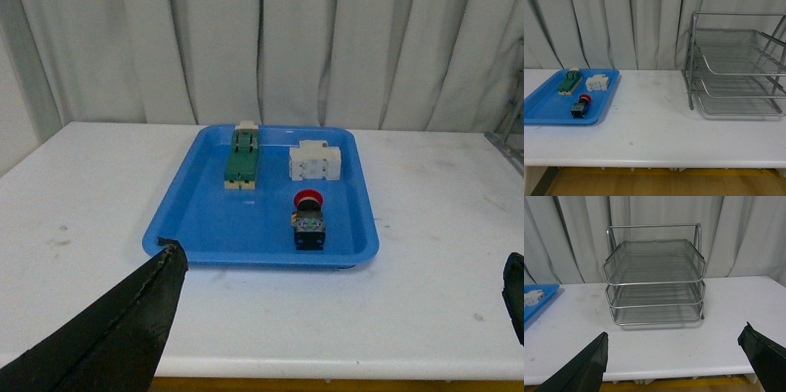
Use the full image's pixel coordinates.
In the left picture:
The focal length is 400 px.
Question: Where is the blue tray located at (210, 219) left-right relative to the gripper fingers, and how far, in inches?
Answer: left by 5.0

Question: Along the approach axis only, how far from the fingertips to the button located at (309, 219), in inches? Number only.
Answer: 11.4

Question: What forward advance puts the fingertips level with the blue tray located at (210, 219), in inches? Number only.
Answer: 12.8

